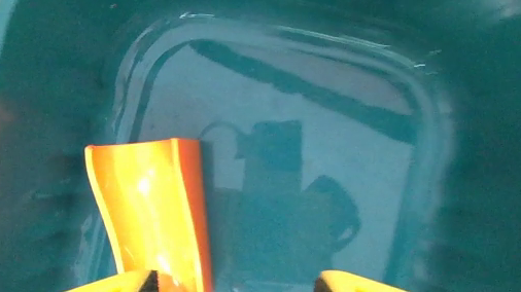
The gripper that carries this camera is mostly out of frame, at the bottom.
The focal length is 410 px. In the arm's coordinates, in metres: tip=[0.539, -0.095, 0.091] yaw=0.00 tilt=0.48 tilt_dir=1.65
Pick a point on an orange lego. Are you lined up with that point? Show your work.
Orange lego: at (147, 188)
Going straight down, the gripper lands at: (245, 231)
Gap right in the picture ≈ -0.032 m
Gap up in the picture ≈ 0.020 m
Picture right, in the arm's axes = (cos(yaw), sin(yaw)) = (cos(0.00), sin(0.00)) = (1.000, 0.000)
Picture up, in the arm's axes = (-sin(yaw), cos(yaw)) = (0.000, 1.000)
Move = gap right × picture right + gap up × picture up = -0.032 × (1.000, 0.000) + 0.020 × (0.000, 1.000) = (-0.032, 0.020) m
Goal = tip + move = (0.539, -0.095) + (-0.032, 0.020) = (0.507, -0.075) m
Length of the move = √((-0.032)² + 0.020²) = 0.038 m
Lined up (within 0.02 m)? 0.038 ≥ 0.02, so no
